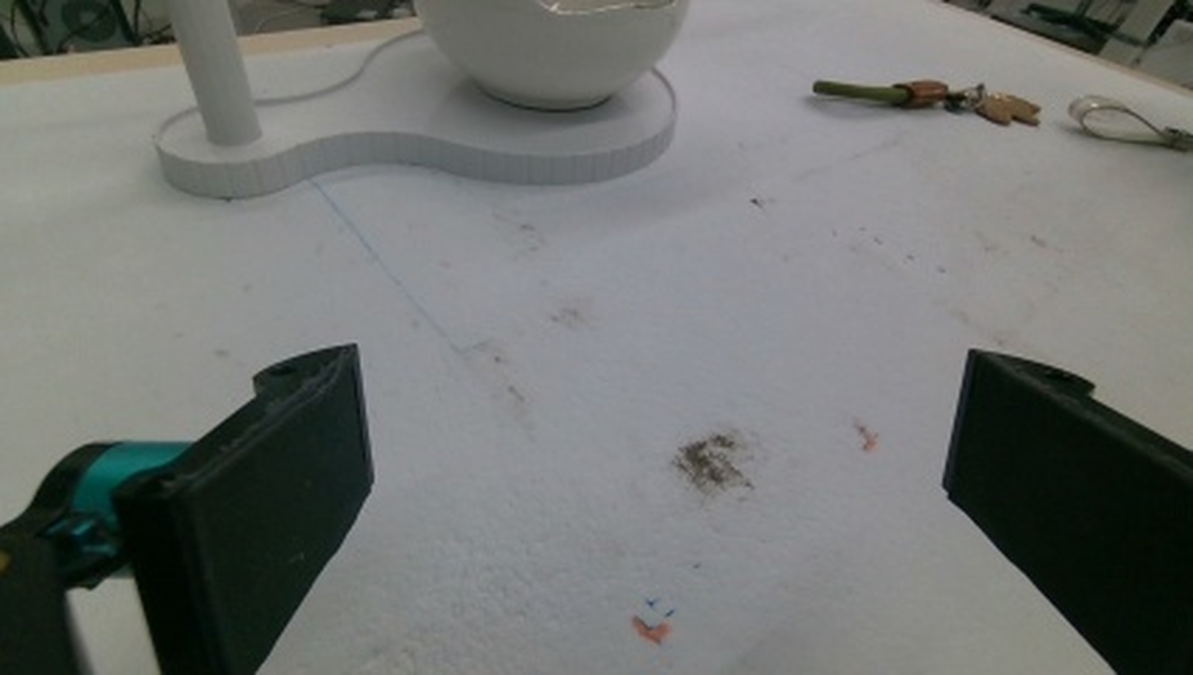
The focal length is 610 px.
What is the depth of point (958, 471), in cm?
9.7
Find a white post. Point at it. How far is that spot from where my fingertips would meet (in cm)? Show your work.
Where the fingertips would meet: pixel (649, 377), depth ≈ 11.4 cm
White post: pixel (234, 113), depth ≈ 24.5 cm
Forward = object depth − fingertip depth = 24.5 − 11.4 = 13.1 cm
Right of the fingertips ≈ -15.6 cm
Down from the fingertips ≈ -9.8 cm
Distance = √(forward² + right² + down²) = √(13.1² + (-15.6)² + (-9.8)²) = 22.6 cm
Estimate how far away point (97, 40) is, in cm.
125.0
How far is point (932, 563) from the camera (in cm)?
17.1
